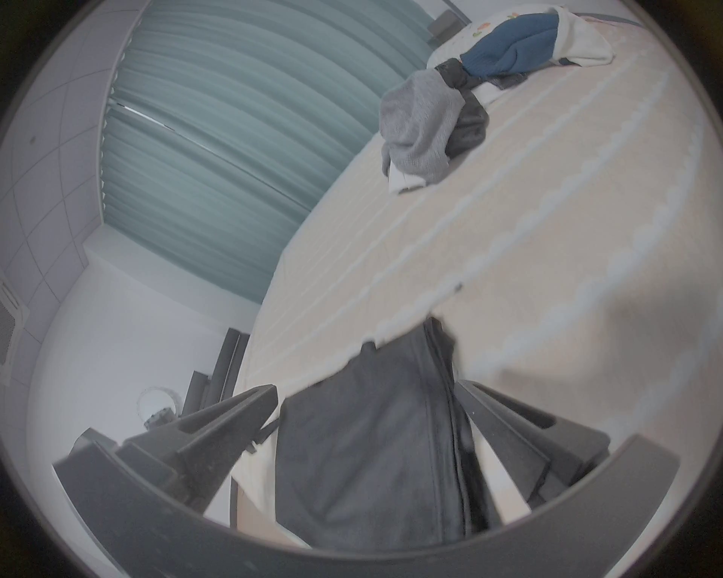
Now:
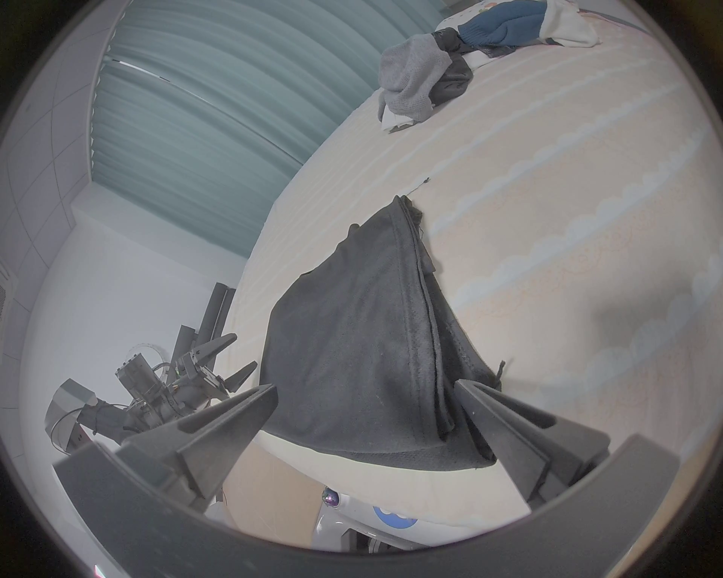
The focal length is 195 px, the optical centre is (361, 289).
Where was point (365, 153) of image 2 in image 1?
[372, 217]
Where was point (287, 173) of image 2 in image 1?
[294, 218]
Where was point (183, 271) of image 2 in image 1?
[196, 316]
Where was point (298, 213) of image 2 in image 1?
[305, 277]
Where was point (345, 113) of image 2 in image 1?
[347, 159]
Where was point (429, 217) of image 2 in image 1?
[466, 352]
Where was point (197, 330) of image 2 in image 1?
[209, 376]
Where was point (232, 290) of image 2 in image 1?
[244, 338]
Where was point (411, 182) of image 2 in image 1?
[436, 284]
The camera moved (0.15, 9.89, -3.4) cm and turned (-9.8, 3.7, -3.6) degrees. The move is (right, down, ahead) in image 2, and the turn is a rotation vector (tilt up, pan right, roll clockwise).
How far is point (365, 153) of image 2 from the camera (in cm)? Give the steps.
In image 1: (372, 217)
Lens distortion: too large to triangulate
Depth ≈ 37.7 cm
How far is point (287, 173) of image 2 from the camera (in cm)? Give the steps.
In image 1: (294, 218)
Lens distortion: too large to triangulate
Depth ≈ 145.4 cm
